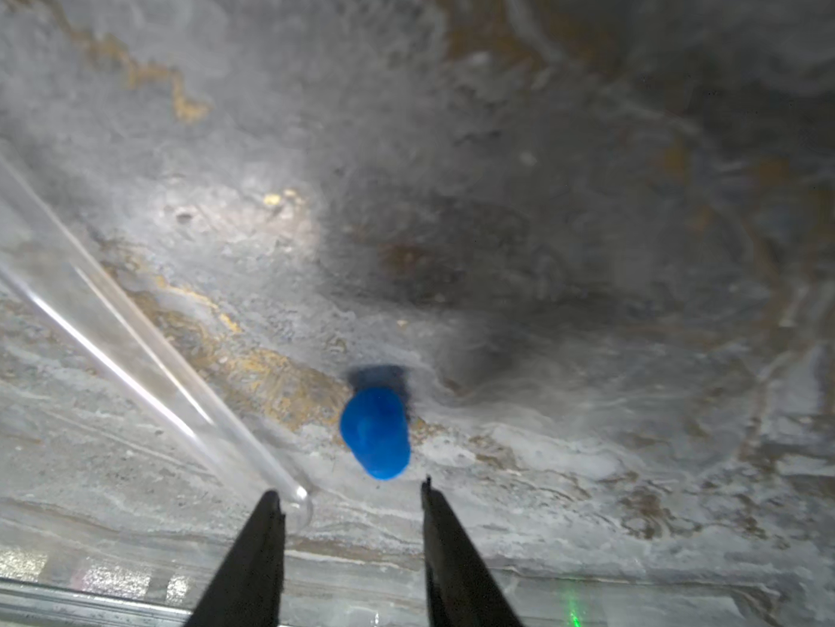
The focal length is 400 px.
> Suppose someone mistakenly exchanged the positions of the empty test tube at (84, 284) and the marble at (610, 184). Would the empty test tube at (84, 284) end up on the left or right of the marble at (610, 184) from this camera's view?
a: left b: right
b: right
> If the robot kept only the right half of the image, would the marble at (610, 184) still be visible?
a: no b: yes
b: yes
